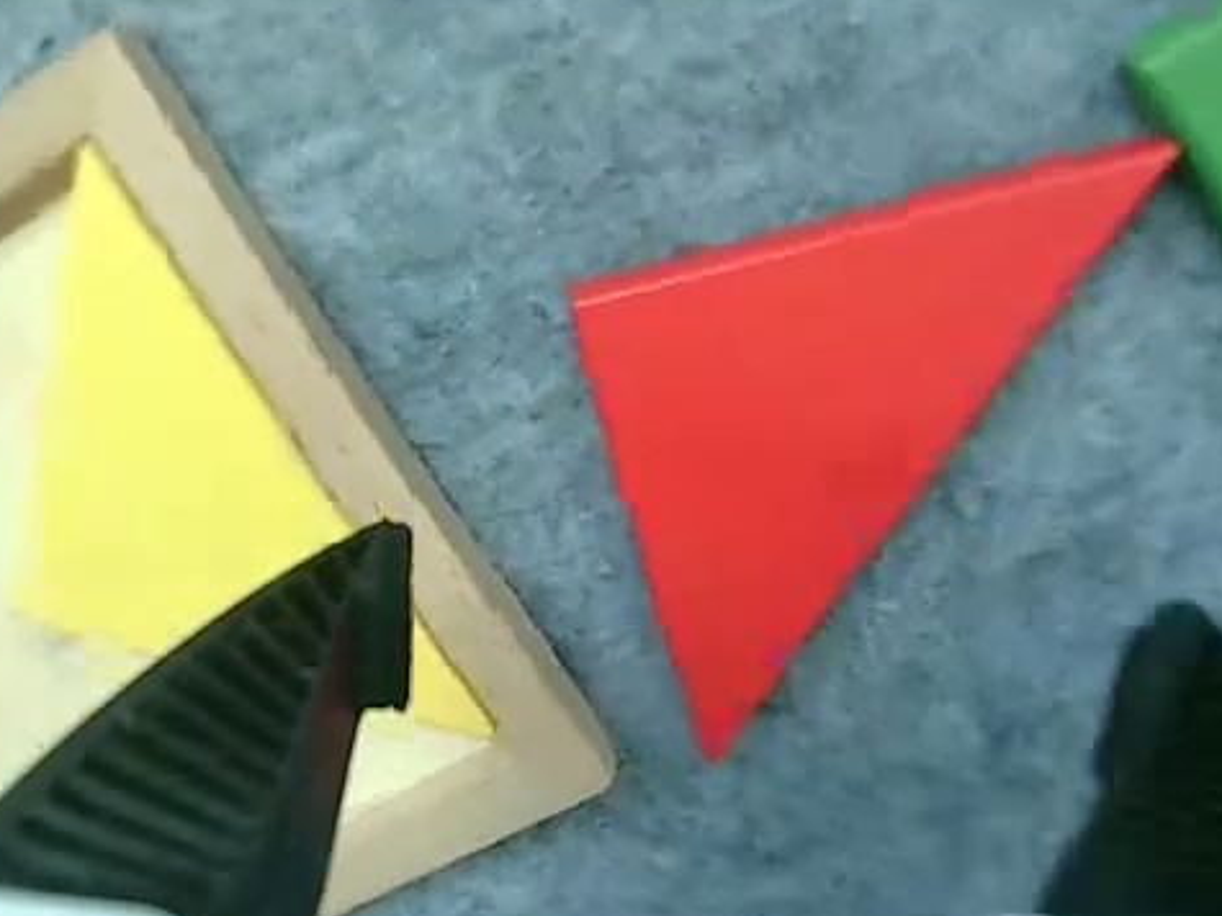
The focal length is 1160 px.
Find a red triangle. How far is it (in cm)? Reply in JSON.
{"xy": [791, 376], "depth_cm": 13.5}
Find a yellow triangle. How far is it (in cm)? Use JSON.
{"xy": [178, 497], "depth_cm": 15.1}
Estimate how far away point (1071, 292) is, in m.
0.137
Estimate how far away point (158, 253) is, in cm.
14.3
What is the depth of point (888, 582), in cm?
15.0
